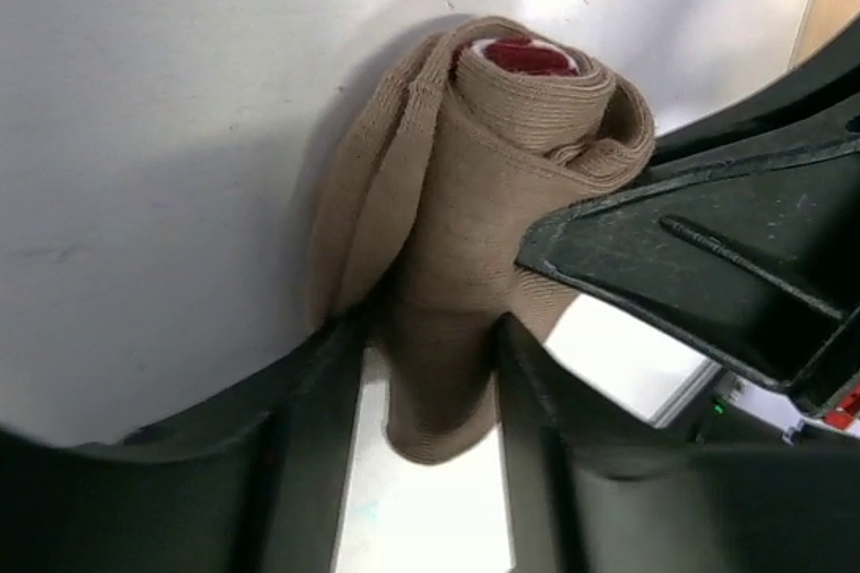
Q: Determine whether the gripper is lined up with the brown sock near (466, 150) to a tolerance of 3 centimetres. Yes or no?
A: No
